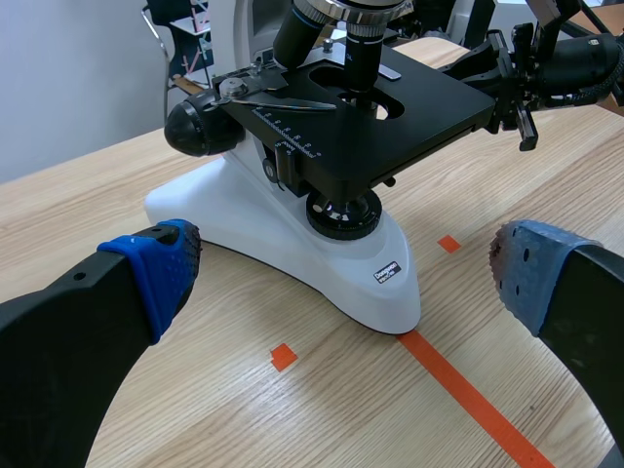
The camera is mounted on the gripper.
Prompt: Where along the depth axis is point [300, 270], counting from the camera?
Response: In camera coordinates, point [300, 270] has a depth of 34.8cm.

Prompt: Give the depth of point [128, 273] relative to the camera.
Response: Measured from the camera, point [128, 273] is 8.5cm away.

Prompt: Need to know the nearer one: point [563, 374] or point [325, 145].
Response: Checking point [563, 374] against point [325, 145], the one with less depth is point [325, 145].

